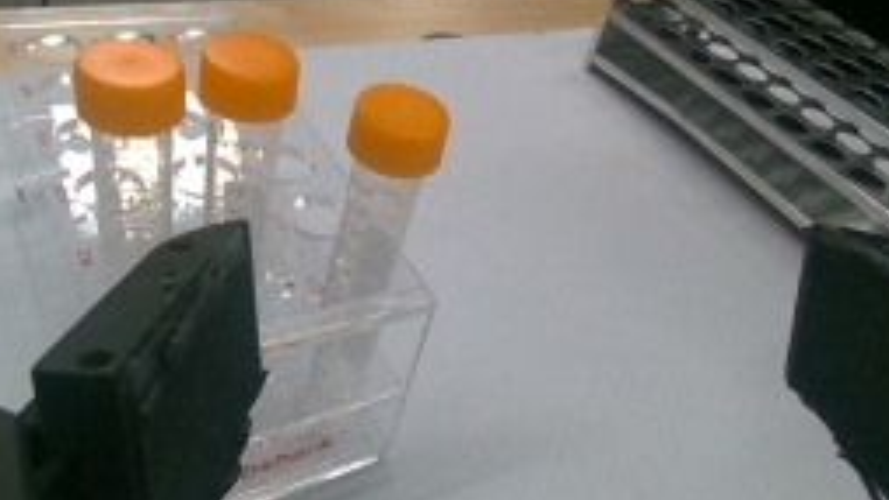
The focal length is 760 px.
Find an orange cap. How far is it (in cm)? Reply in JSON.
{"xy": [400, 120], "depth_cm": 15.7}
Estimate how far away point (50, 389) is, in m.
0.065
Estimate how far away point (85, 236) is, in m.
0.179
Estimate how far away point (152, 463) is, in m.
0.068
